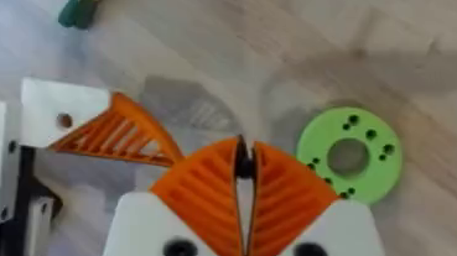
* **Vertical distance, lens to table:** 416mm.
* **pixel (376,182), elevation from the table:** 16mm.
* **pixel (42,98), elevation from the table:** 177mm.
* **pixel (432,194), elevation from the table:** 0mm.
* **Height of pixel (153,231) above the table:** 324mm.
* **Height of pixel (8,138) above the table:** 187mm.
